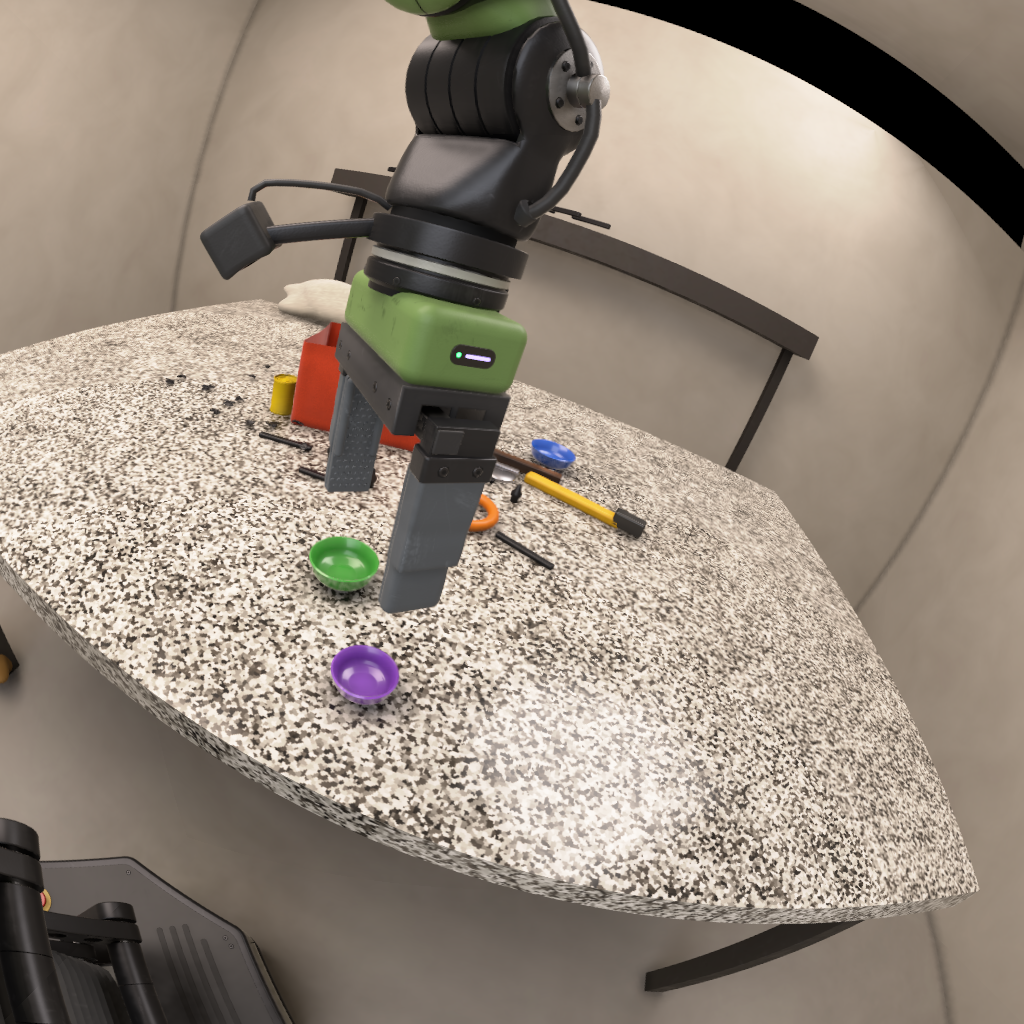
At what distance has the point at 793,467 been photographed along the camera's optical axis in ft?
6.227

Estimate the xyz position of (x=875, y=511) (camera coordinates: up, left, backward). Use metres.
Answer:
(0.002, -1.774, -1.882)

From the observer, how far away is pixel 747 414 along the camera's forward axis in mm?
1851

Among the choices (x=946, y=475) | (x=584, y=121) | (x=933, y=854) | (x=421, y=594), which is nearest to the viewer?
(x=584, y=121)

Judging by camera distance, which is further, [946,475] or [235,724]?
[946,475]

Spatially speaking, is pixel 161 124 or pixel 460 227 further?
pixel 161 124

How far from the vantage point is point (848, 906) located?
26.6 cm

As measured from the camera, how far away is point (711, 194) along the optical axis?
1.493m

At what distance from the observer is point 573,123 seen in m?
0.143

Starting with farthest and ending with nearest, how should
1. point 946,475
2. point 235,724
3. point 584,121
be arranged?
point 946,475, point 235,724, point 584,121

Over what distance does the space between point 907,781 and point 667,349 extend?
5.673 feet

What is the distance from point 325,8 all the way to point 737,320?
247.8 cm

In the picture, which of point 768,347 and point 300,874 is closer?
point 300,874

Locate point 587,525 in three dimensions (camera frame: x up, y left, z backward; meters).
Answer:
(-0.021, -0.120, -0.756)

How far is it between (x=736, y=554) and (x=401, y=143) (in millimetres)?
2040

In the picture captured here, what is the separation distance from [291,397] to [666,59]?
197.8cm

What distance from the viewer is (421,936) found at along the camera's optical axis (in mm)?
689

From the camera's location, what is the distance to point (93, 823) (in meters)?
0.576

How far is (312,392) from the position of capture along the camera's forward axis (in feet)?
2.297

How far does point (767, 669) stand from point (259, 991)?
2.845 ft

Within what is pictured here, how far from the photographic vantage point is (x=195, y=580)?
391mm

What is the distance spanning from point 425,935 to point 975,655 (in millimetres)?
2097

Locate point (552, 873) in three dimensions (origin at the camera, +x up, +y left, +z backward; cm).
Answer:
(-25.9, -2.9, -27.6)
